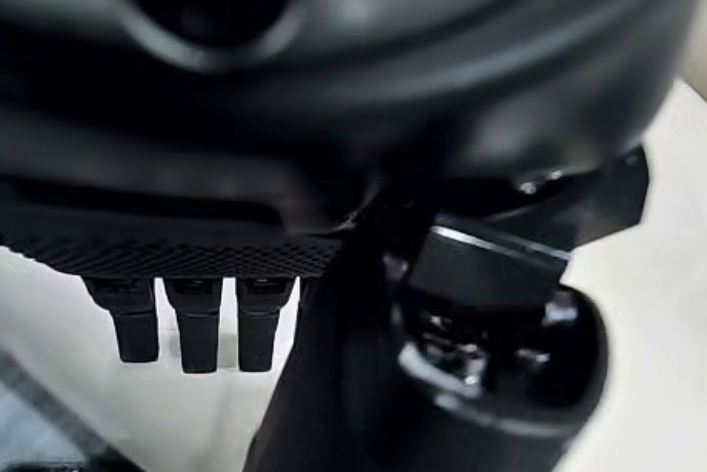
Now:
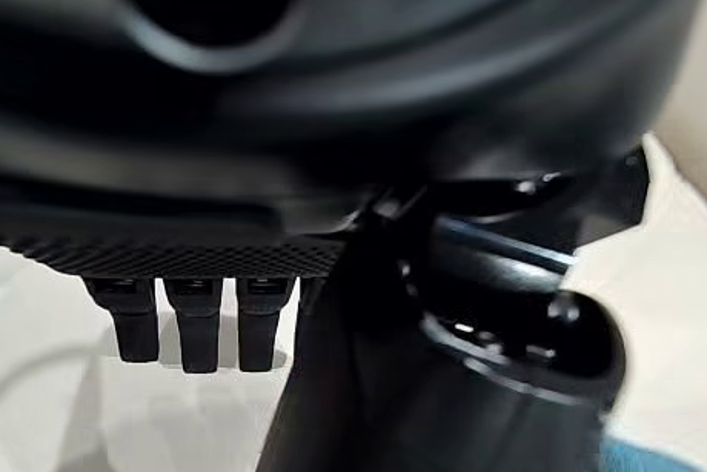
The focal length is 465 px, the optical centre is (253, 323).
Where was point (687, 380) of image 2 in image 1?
out of view
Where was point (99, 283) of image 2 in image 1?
on the gripper
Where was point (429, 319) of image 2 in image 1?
on the gripper
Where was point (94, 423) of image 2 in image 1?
hidden
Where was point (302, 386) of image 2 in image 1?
on the gripper
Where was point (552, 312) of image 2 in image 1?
on the gripper
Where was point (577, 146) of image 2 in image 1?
on the gripper
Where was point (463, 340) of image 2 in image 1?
on the gripper
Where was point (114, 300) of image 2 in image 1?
on the gripper
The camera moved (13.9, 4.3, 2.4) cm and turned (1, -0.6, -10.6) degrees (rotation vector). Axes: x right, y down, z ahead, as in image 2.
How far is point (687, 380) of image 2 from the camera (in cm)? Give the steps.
Same point in image 1: out of view, so can't triangulate
Depth: about 27.2 cm
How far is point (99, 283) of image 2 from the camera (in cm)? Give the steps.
Same point in image 1: it moves with the camera, so can't triangulate
Depth: about 11.7 cm
